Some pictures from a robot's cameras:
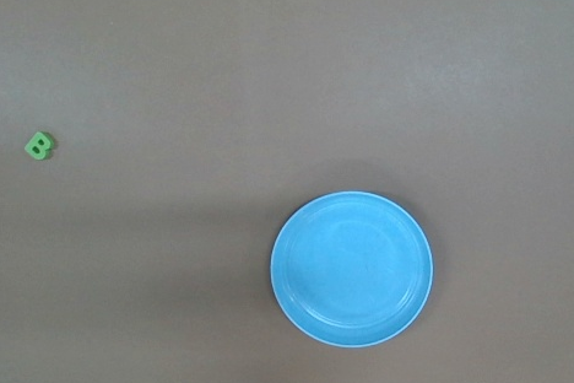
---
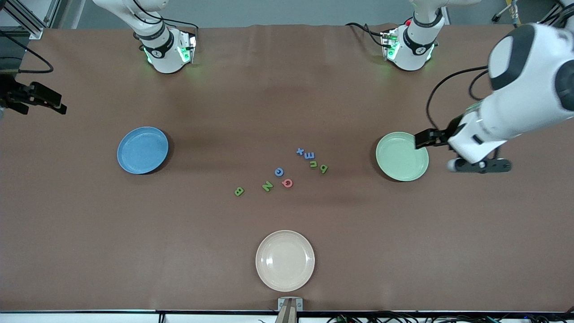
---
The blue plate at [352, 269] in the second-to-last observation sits 59.5 cm from the camera.
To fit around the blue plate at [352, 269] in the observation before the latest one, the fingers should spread 19.8 cm.
